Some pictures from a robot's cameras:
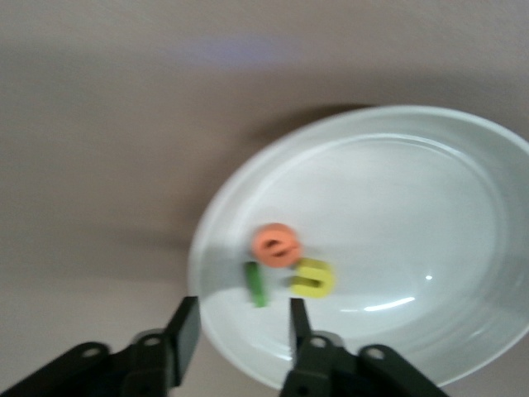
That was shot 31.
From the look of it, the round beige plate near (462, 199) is 17.1 cm from the camera.
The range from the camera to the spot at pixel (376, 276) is 19.6 cm.
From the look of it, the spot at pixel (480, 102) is 15.3 cm from the camera.
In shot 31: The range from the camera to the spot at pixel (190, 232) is 18.7 cm.
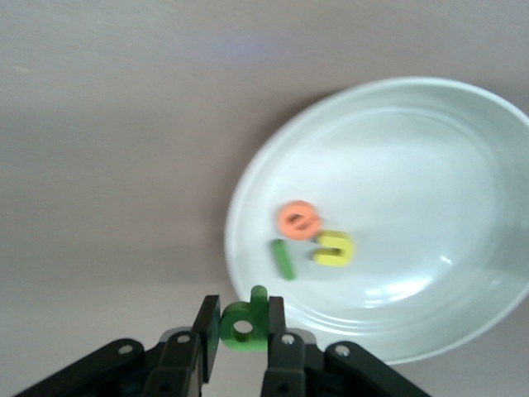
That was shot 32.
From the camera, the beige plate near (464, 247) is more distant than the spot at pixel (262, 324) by 7.5 cm.
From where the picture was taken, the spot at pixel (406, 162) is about 19.6 cm away.
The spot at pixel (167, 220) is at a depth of 21.7 cm.
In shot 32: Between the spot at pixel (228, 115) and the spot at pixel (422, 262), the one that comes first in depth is the spot at pixel (228, 115).
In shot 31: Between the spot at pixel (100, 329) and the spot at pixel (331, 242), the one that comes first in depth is the spot at pixel (331, 242).
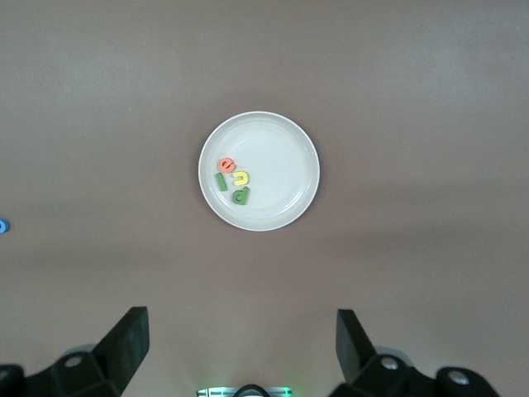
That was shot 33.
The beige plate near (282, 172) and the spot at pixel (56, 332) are 54.5 cm apart.
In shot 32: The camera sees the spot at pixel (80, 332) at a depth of 25.7 cm.
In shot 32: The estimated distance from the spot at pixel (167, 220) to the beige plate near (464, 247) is 20.4 cm.
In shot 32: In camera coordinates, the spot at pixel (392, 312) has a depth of 24.0 cm.
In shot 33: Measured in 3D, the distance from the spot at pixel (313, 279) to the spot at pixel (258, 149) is 26.1 cm.
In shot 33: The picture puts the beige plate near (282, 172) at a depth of 54.4 cm.
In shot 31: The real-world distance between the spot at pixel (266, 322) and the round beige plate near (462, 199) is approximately 13.8 cm.
